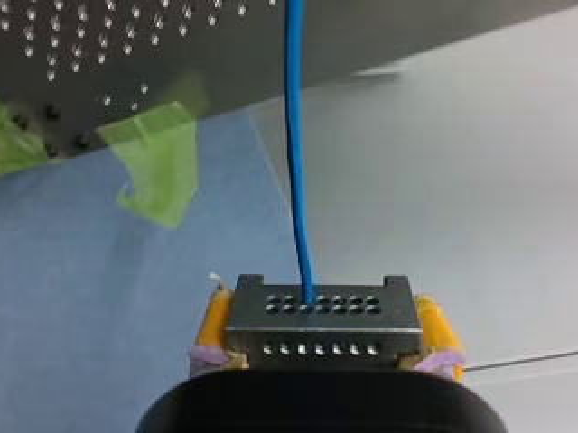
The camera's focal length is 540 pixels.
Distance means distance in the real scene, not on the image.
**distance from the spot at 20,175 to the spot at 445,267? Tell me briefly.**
About 50.5 cm.

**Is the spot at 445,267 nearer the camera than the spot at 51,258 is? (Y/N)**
N.

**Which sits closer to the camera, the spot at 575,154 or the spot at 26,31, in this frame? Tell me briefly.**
Should be the spot at 26,31.

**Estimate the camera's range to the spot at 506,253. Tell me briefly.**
Maybe 70.0 cm.

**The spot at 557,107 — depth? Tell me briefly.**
Maybe 66.7 cm.

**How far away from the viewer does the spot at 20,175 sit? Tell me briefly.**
Looks like 55.8 cm.

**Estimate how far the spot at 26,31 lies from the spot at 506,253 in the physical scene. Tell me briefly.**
I'd say 59.1 cm.

